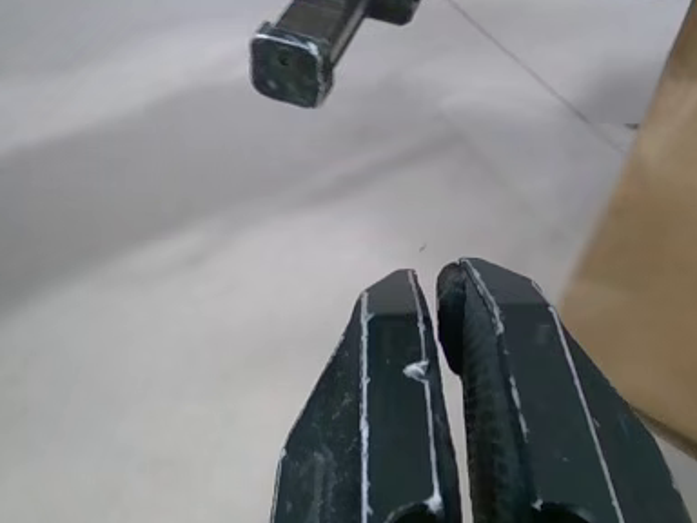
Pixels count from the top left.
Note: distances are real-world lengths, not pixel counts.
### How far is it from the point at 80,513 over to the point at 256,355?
2.1 in.

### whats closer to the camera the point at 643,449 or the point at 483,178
The point at 643,449.

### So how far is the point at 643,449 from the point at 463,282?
1.3 in.

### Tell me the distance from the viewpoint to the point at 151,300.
7.7 in.

